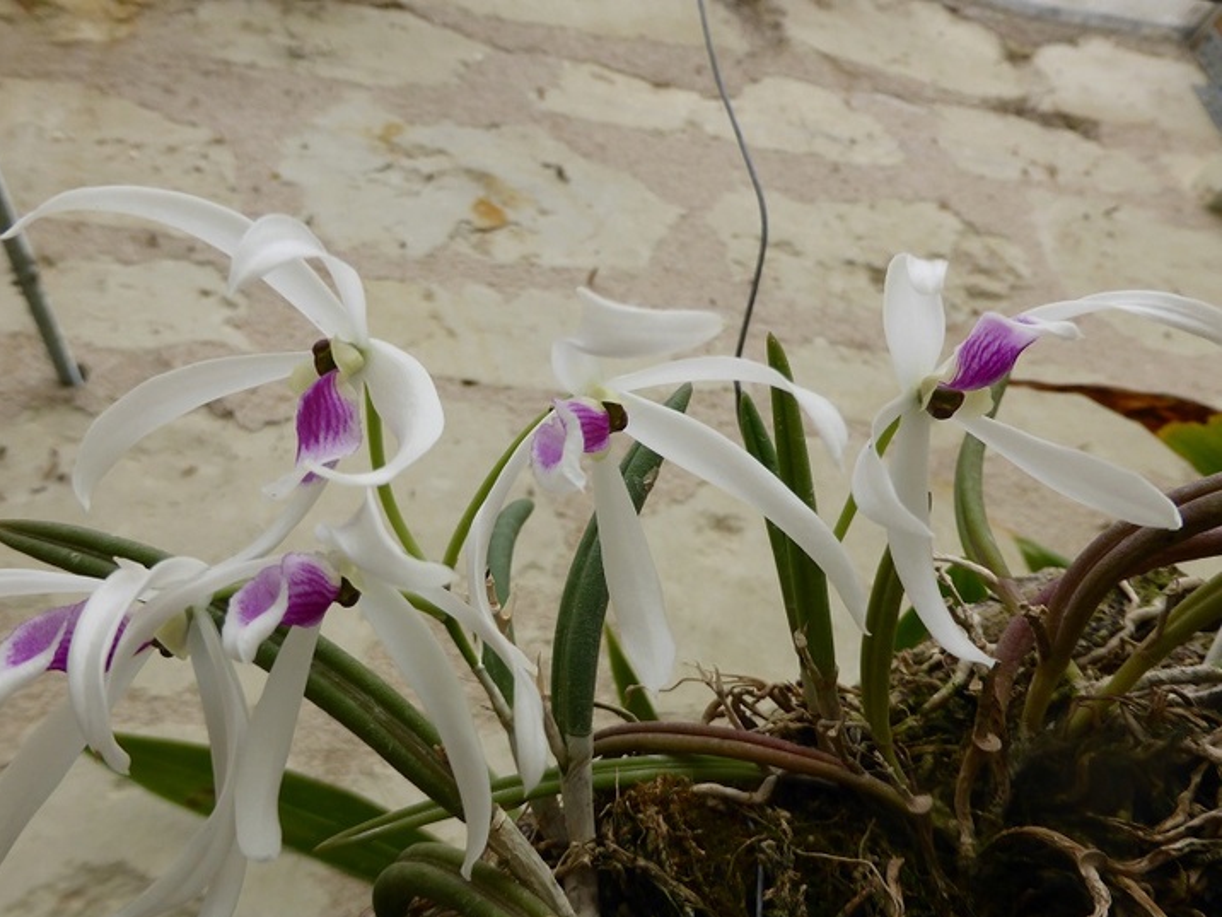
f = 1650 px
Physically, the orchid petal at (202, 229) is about 0.032 metres in length.
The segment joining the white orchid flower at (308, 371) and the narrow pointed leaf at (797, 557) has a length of 0.078 metres.
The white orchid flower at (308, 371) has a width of 0.047 metres.
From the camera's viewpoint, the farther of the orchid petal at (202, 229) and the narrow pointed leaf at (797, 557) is the narrow pointed leaf.
